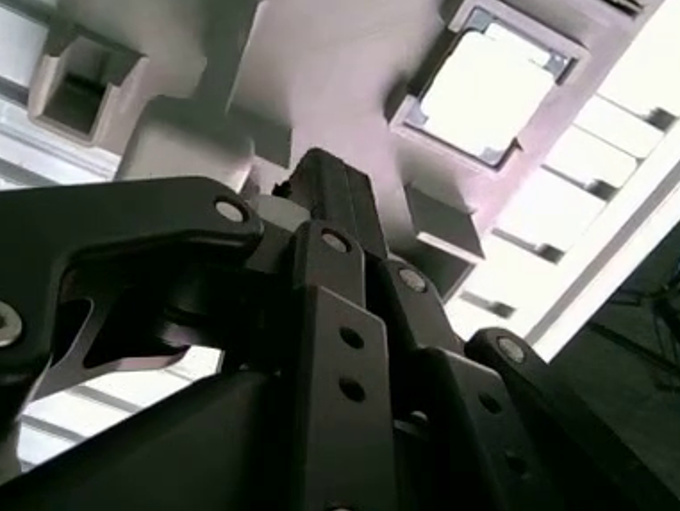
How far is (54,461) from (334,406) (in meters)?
0.031

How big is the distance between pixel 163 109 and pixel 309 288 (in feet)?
0.268

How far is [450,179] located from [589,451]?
23.1 cm

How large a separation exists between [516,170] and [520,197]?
0.019m

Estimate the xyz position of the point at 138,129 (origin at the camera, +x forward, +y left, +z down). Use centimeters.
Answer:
(16.3, 4.8, -3.0)

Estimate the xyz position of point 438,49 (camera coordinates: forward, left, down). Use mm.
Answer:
(295, -40, -85)

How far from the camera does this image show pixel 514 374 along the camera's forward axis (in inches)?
4.70

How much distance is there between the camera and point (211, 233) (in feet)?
0.355

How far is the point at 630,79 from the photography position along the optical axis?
1.027 feet

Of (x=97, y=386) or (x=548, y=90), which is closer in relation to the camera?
(x=548, y=90)

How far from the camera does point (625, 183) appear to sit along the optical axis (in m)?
0.343

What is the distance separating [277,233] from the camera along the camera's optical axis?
0.421ft

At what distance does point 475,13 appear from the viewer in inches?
10.82

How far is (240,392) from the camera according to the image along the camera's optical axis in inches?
3.41

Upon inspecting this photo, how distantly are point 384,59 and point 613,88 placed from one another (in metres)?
0.101

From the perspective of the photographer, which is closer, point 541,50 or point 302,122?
point 541,50

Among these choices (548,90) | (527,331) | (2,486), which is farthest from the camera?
(527,331)

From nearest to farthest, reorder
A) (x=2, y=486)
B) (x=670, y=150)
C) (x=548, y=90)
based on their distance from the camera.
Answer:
(x=2, y=486) → (x=548, y=90) → (x=670, y=150)

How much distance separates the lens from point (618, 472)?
106mm

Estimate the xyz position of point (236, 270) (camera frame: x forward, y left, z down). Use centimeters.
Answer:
(11.3, 1.7, 0.2)

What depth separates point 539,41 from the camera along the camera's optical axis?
28.3 centimetres

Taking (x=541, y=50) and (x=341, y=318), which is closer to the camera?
(x=341, y=318)

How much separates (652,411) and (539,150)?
145.1 cm
